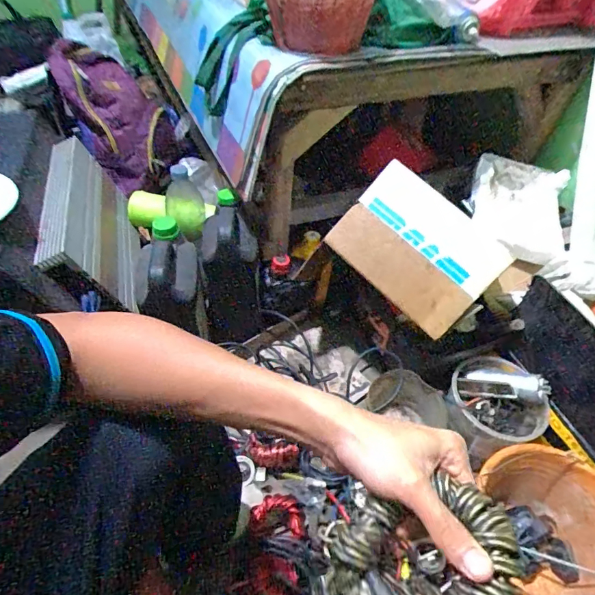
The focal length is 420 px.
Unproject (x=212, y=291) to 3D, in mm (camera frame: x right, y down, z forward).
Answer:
(-192, -13, 947)

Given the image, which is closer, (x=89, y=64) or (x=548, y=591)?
(x=548, y=591)

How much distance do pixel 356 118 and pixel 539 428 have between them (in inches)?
25.80

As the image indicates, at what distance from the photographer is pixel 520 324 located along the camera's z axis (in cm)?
79.2

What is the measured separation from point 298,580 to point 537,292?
24.55 inches

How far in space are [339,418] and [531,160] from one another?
1.050 m

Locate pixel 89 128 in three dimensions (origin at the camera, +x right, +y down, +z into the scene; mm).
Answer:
(-576, -470, 1167)

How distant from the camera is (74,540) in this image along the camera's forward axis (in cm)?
51.4

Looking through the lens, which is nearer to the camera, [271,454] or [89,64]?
[271,454]

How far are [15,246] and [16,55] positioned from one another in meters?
1.040

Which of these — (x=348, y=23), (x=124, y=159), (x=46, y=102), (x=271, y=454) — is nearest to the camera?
(x=348, y=23)

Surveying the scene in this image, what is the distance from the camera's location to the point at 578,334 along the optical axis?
0.739 meters

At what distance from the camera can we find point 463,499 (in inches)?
10.28

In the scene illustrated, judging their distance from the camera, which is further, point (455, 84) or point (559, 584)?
point (455, 84)

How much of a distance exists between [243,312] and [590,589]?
799 millimetres

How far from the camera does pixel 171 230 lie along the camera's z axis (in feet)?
2.689

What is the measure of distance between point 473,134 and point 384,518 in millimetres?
960

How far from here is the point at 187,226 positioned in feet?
3.116

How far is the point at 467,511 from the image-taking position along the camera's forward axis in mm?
256

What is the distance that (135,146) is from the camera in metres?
1.152

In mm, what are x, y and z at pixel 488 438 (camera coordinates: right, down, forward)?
(347, 255, 763)

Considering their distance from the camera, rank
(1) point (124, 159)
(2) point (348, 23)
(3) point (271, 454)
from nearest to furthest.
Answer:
(2) point (348, 23) < (3) point (271, 454) < (1) point (124, 159)

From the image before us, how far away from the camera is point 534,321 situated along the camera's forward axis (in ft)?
2.546
